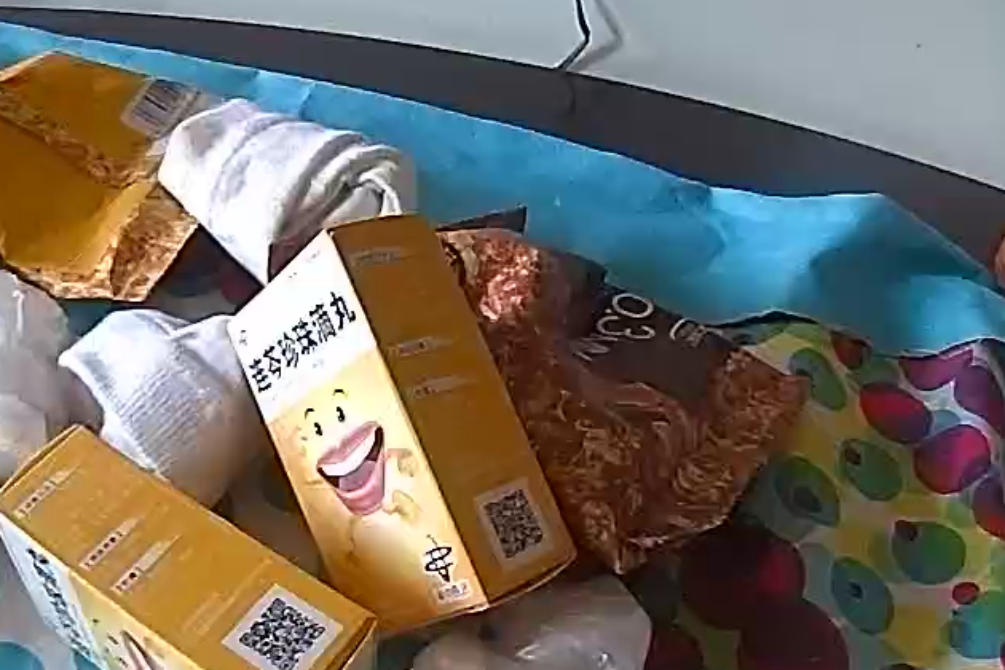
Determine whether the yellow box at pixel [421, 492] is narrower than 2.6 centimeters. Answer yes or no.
no

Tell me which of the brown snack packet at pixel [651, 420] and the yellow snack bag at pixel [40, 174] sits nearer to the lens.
The nearer one is the brown snack packet.

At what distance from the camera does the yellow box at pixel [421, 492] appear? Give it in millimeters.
It's 201 millimeters away.

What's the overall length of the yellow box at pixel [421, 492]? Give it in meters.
It's about 0.084 meters long.

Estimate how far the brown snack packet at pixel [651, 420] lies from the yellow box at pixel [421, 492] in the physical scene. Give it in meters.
I'd say 0.066 meters.

